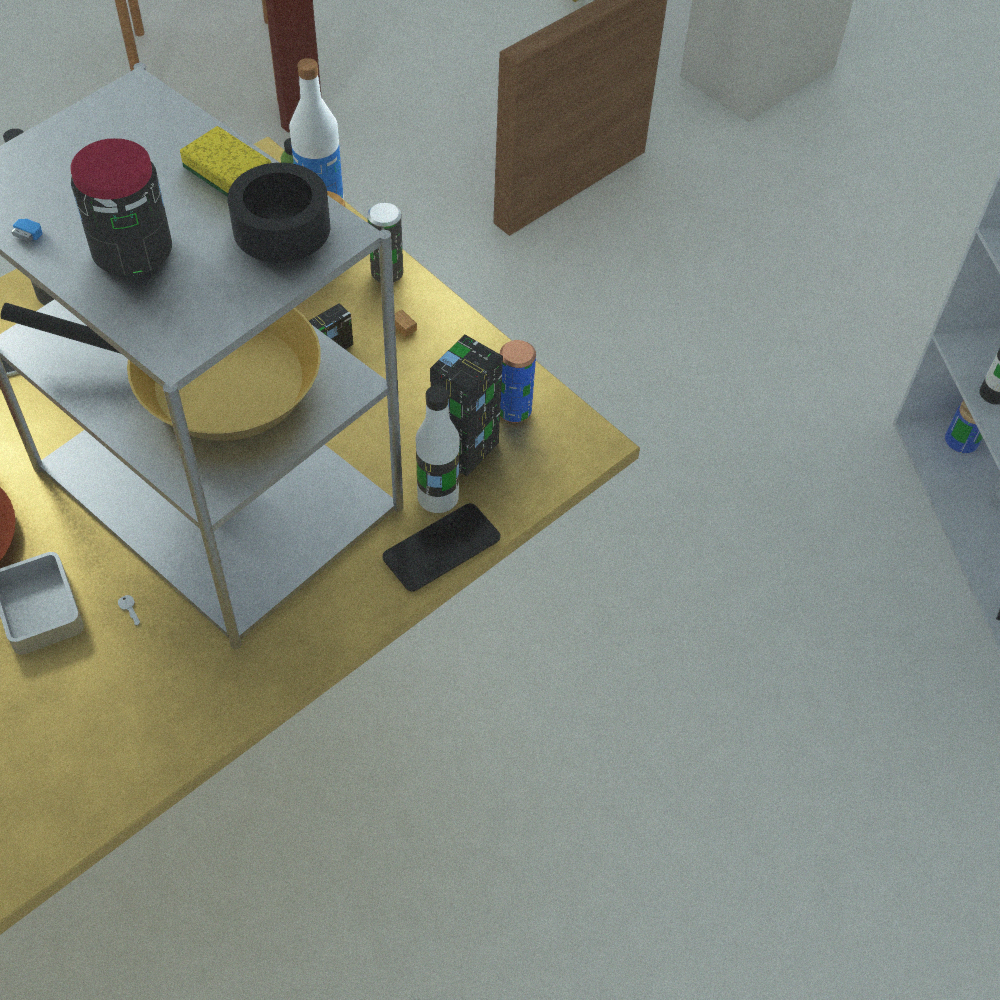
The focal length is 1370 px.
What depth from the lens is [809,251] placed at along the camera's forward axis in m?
3.591

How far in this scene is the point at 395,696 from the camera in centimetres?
279.9

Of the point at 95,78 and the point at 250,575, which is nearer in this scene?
the point at 250,575

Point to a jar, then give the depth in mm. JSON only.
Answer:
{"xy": [121, 206], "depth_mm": 1408}

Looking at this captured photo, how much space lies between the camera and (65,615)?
1.854 metres

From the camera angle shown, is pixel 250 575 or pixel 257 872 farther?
pixel 257 872

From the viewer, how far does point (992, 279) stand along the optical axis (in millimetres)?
2880

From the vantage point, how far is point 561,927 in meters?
2.533

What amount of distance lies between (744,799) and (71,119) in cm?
178.5

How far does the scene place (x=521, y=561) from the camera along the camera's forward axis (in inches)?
118.11

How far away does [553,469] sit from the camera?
2027 mm

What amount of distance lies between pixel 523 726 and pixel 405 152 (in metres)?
1.760

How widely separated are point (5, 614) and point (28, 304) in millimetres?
591

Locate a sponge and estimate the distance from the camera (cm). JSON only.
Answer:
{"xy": [220, 158], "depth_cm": 157.0}

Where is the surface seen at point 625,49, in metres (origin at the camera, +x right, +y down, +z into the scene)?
(0.313, -1.123, 3.412)

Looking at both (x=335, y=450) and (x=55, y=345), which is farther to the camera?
(x=335, y=450)

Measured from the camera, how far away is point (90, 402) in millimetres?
1723

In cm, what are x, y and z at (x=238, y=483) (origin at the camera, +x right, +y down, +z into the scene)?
(-31.7, -2.0, 165.7)

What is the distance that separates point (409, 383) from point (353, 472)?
0.649 ft
